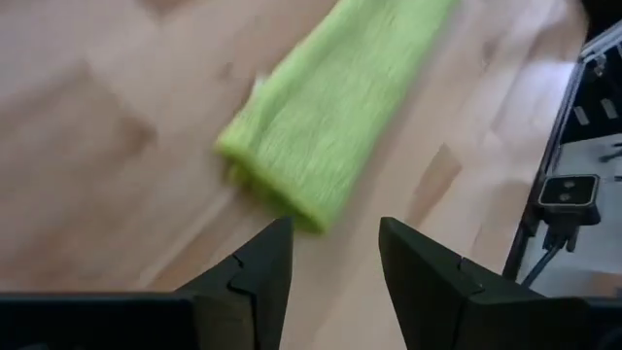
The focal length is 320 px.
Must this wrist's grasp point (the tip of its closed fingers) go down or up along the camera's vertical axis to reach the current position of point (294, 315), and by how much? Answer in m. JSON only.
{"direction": "down", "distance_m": 0.057}

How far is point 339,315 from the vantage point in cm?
19.0

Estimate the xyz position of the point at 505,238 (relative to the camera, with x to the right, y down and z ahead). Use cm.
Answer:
(18.6, 5.9, 30.2)

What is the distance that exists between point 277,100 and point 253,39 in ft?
0.13

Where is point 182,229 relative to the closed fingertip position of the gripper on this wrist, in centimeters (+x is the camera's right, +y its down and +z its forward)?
(-7.2, 0.6, 3.9)

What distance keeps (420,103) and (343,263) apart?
147 mm

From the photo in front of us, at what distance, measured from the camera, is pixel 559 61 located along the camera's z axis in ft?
1.44

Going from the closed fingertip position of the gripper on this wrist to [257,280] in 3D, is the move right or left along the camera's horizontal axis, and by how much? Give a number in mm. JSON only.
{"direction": "left", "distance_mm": 21}

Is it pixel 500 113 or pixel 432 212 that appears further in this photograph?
pixel 500 113

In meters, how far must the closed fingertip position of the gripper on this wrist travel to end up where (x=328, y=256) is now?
0.09

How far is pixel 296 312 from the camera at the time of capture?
17.5 cm

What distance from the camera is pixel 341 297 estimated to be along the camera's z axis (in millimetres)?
192

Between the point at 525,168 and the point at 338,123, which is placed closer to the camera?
the point at 338,123

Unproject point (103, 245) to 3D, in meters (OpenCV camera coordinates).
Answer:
(-0.088, 0.029, 0.131)

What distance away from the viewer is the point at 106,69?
140mm

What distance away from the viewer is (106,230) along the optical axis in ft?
0.44

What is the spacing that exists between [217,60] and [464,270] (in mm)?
156

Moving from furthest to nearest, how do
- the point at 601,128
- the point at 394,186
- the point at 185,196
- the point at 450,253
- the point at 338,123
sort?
1. the point at 601,128
2. the point at 394,186
3. the point at 338,123
4. the point at 185,196
5. the point at 450,253

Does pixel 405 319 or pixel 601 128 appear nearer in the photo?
pixel 405 319

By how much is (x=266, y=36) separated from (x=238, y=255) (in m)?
0.15

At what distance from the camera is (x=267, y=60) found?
0.19m

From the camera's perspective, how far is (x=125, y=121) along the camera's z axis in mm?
142

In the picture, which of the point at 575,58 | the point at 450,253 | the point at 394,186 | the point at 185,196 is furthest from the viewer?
the point at 575,58

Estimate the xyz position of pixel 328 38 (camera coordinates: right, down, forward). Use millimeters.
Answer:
(10, -93, 208)

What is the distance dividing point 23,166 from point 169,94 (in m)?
0.06

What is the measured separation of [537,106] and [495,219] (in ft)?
0.60

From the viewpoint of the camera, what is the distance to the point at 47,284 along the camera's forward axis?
0.394ft
